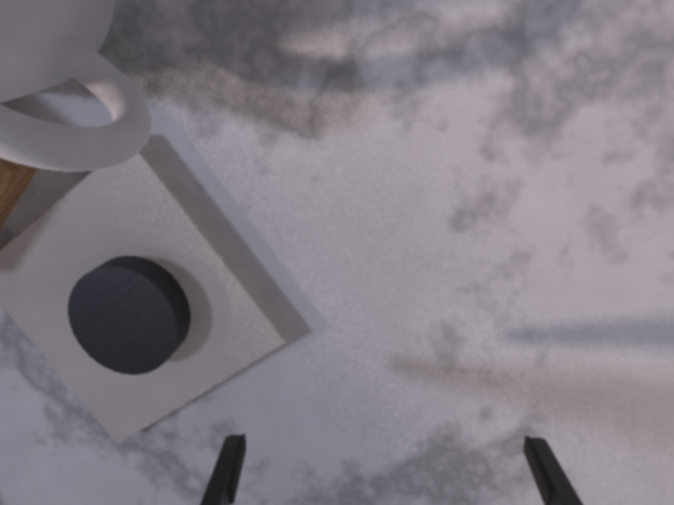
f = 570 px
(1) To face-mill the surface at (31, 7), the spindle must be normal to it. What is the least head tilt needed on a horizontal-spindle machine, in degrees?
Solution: 3
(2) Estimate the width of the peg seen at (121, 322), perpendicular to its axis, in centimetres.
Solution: 4.0
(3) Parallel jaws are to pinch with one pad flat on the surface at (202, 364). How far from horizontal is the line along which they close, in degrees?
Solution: 90
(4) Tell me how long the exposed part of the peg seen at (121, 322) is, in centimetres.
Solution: 1.1
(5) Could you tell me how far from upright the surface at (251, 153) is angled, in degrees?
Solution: 90
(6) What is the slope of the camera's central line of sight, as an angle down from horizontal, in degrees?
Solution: 67
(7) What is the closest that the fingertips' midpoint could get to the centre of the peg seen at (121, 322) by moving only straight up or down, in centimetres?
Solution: 9.3
